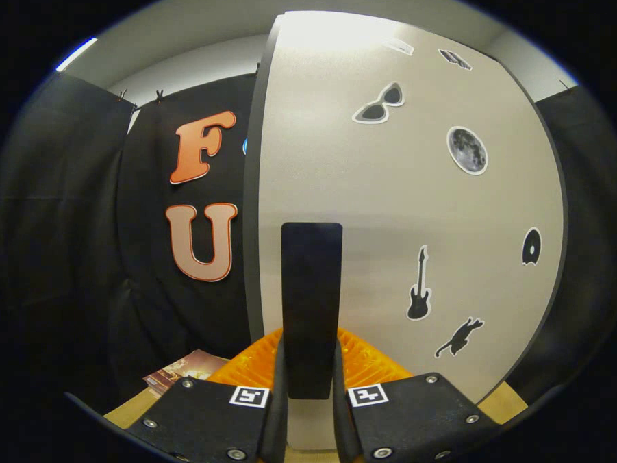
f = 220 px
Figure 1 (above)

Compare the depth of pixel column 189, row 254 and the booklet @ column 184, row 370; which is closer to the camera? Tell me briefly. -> The booklet @ column 184, row 370, I think.
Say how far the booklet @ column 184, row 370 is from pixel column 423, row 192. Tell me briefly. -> Around 64.2 cm.
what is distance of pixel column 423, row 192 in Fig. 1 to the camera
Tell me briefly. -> Looks like 14.3 cm.
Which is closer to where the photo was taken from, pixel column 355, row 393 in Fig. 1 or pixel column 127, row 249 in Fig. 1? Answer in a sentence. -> Pixel column 355, row 393 in Fig. 1 is closer to the camera.
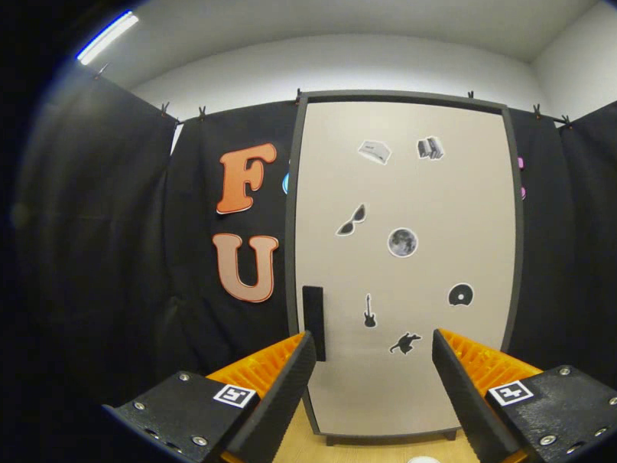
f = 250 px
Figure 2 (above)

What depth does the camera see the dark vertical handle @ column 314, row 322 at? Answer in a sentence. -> That's 34.3 cm.
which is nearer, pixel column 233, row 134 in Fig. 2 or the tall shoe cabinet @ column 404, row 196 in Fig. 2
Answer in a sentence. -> The tall shoe cabinet @ column 404, row 196 in Fig. 2 is closer to the camera.
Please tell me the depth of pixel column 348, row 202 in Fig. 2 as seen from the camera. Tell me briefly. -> Estimated at 34.3 cm.
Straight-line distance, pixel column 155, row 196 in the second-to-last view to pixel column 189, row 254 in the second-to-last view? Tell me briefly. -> roughly 29.0 cm
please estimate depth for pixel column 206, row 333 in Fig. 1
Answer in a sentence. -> Its depth is about 64.1 cm.
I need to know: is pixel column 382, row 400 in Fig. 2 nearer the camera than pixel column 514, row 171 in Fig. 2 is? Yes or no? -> No
